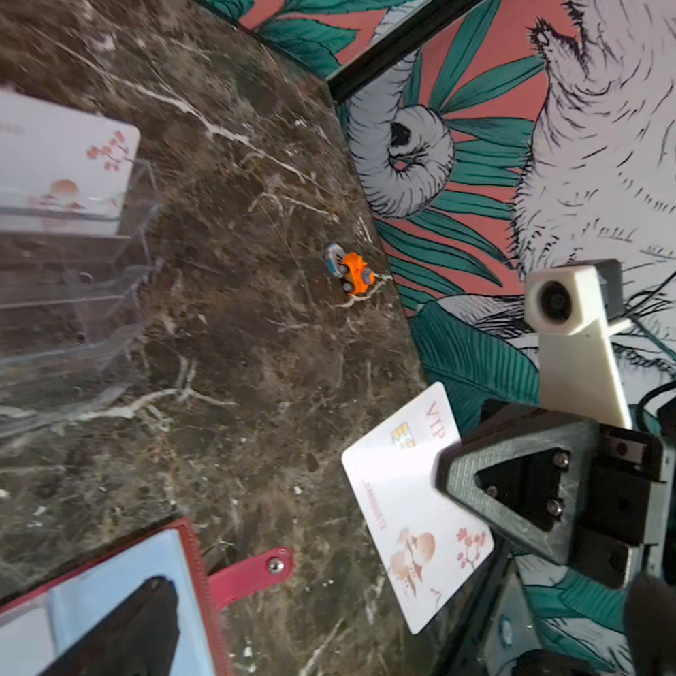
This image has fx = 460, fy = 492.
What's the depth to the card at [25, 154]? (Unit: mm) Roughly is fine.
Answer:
194 mm
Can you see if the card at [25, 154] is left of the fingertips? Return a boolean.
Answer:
true
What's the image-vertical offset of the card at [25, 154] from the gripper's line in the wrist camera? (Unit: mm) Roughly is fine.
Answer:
66 mm up
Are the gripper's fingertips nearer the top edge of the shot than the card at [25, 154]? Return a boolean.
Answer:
false
